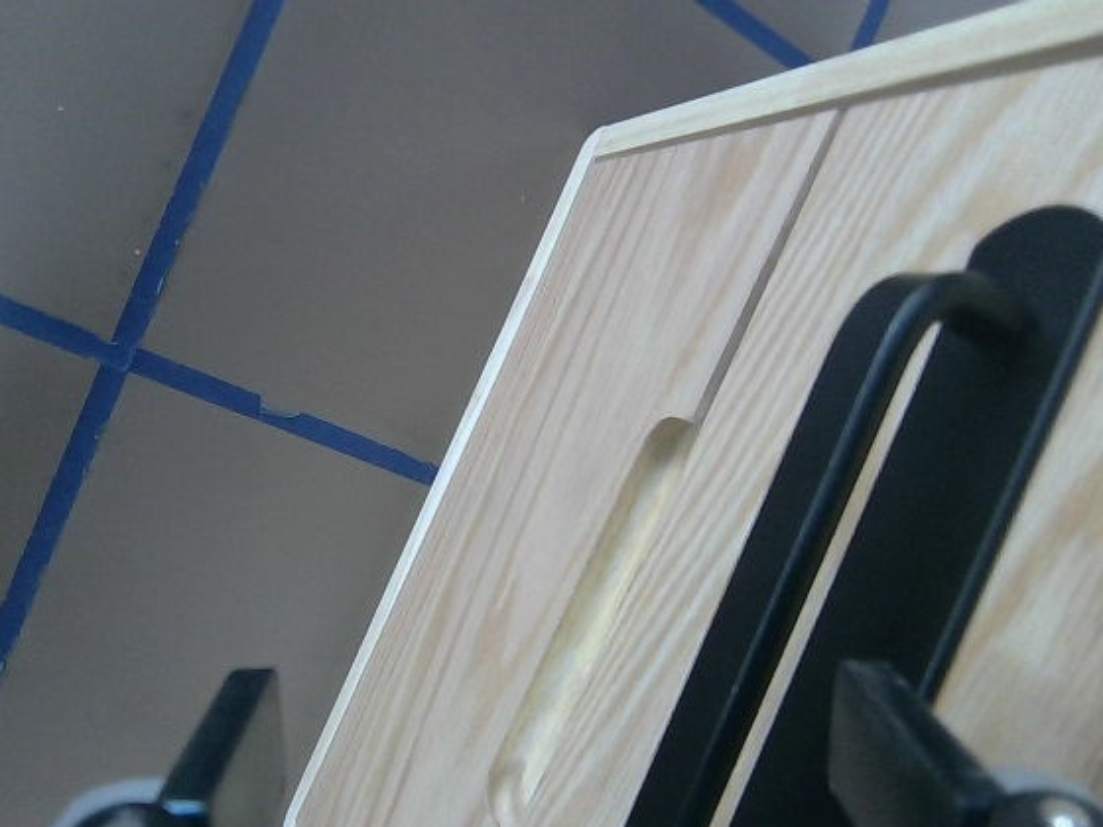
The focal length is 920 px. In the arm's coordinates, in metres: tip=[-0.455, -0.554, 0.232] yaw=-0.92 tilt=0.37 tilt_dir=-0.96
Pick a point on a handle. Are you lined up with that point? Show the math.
Handle: at (1013, 316)
Going straight down, the gripper lands at: (320, 451)
Error right in the picture ~ 0.073 m
Error up in the picture ~ 0.063 m
Picture right, in the arm's axes = (cos(yaw), sin(yaw)) = (cos(-0.92), sin(-0.92)) = (0.606, -0.796)
Picture up, in the arm's axes = (-sin(yaw), cos(yaw)) = (0.796, 0.606)
Move = error right * picture right + error up * picture up = 0.073 * (0.606, -0.796) + 0.063 * (0.796, 0.606) = (0.094, -0.020) m
New position = tip + move = (-0.455, -0.554) + (0.094, -0.020) = (-0.361, -0.574) m
Distance to move = sqrt(0.094**2 + (-0.020)**2) = 0.096 m
Lined up (within 0.02 m)? 0.096 >= 0.02, so no
